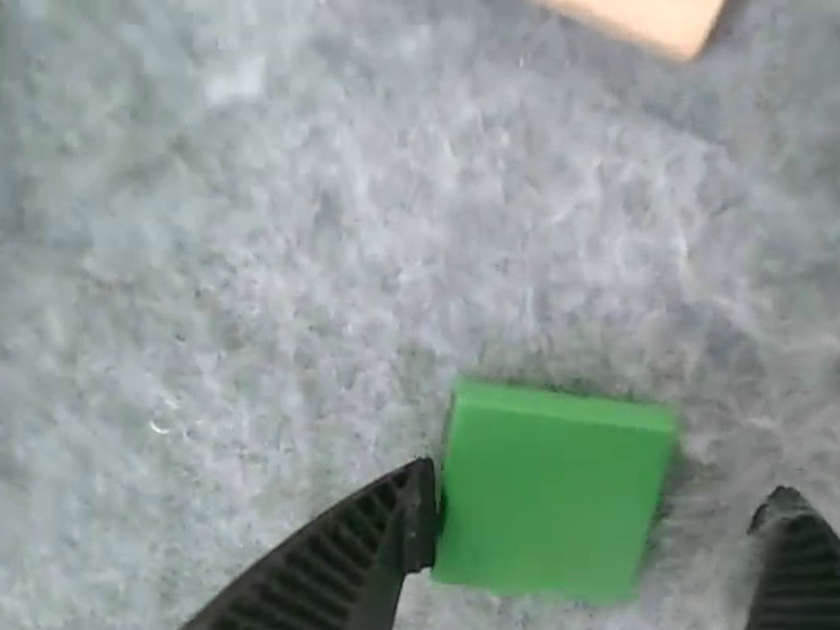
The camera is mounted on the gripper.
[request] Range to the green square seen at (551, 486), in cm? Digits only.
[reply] 11.3
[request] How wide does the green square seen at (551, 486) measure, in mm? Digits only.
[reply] 36
